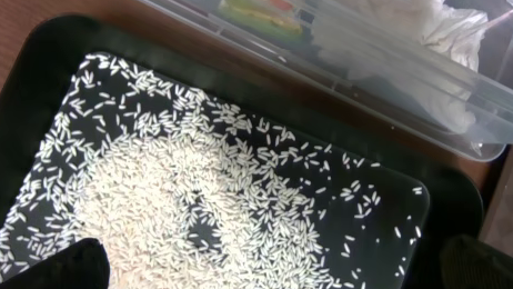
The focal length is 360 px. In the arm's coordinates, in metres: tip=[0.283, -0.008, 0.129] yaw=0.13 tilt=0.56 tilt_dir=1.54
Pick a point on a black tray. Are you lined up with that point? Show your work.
Black tray: pixel (71, 37)
Spot straight below the gripper: (247, 202)
Offset right in the picture ≈ -0.105 m
Offset up in the picture ≈ 0.096 m
Picture right, in the arm's axes = (cos(yaw), sin(yaw)) = (cos(0.13), sin(0.13)) = (0.992, 0.130)
Picture up, in the arm's axes = (-sin(yaw), cos(yaw)) = (-0.130, 0.992)
Move = offset right × picture right + offset up × picture up = -0.105 × (0.992, 0.130) + 0.096 × (-0.130, 0.992) = (-0.117, 0.082) m
New position = tip + move = (0.283, -0.008) + (-0.117, 0.082) = (0.166, 0.074) m
Length of the move = √((-0.117)² + 0.082²) = 0.143 m
Lined up (within 0.02 m)? 0.143 ≥ 0.02, so no
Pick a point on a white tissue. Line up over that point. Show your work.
White tissue: pixel (439, 26)
Spot straight below the gripper: (247, 202)
Offset right in the picture ≈ 0.112 m
Offset up in the picture ≈ 0.107 m
Picture right, in the arm's axes = (cos(yaw), sin(yaw)) = (cos(0.13), sin(0.13)) = (0.992, 0.130)
Picture up, in the arm's axes = (-sin(yaw), cos(yaw)) = (-0.130, 0.992)
Move = offset right × picture right + offset up × picture up = 0.112 × (0.992, 0.130) + 0.107 × (-0.130, 0.992) = (0.097, 0.121) m
New position = tip + move = (0.283, -0.008) + (0.097, 0.121) = (0.380, 0.113) m
Length of the move = √(0.097² + 0.121²) = 0.155 m
Already lined up (within 0.02 m)? 0.155 ≥ 0.02, so no
